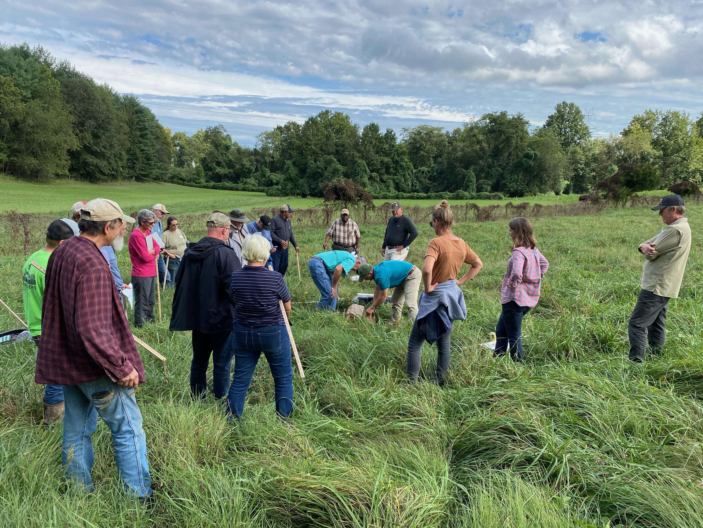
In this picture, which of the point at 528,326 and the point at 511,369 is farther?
the point at 528,326

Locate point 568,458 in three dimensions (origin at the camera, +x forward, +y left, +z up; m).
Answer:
(2.62, -1.37, -1.23)

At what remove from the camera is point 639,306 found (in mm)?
4338

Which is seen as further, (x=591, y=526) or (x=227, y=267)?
(x=227, y=267)

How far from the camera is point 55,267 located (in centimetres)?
222

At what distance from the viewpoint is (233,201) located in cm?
4132

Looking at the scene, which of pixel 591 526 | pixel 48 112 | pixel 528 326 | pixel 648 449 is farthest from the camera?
pixel 48 112

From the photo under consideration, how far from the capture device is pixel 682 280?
25.1 feet

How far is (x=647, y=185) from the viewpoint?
30.2 meters

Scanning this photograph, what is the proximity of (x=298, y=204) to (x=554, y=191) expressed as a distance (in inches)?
1447

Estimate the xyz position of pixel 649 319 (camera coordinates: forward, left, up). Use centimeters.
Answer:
(424, -305, -57)

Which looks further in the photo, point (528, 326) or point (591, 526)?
point (528, 326)

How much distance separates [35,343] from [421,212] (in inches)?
805

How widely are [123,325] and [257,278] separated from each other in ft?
3.35

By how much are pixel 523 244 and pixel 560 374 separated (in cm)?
140

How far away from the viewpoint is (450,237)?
13.3 ft

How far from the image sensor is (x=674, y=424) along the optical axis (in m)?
2.94

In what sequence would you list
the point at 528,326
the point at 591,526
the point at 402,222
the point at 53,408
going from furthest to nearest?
the point at 402,222
the point at 528,326
the point at 53,408
the point at 591,526

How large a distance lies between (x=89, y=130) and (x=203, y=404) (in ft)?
210

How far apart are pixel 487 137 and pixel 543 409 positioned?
2404 inches

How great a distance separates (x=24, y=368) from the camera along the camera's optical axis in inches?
159

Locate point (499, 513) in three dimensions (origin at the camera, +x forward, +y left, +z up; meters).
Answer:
(2.21, -0.79, -1.33)

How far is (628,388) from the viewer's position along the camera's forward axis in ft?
11.5
